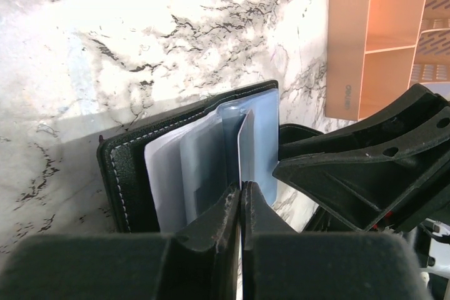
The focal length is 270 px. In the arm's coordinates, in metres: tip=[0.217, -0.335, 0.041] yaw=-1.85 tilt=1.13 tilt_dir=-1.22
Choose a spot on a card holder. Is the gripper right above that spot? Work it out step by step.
Card holder: pixel (127, 171)
Where the gripper would land: (209, 178)
Offset right in the picture ≈ -0.050 m
Offset up in the picture ≈ 0.021 m
Picture right, in the arm's axes = (cos(yaw), sin(yaw)) = (cos(-1.85), sin(-1.85)) = (-0.276, -0.961)
Picture up, in the arm's axes = (-sin(yaw), cos(yaw)) = (0.961, -0.276)
Move = offset right · picture right + offset up · picture up = -0.050 · (-0.276, -0.961) + 0.021 · (0.961, -0.276) = (0.034, 0.042) m
Goal = tip + move = (0.217, -0.335) + (0.034, 0.042) = (0.251, -0.293) m
Distance to move = √(0.034² + 0.042²) = 0.054 m
Lined up (within 0.02 m)? 0.054 ≥ 0.02, so no
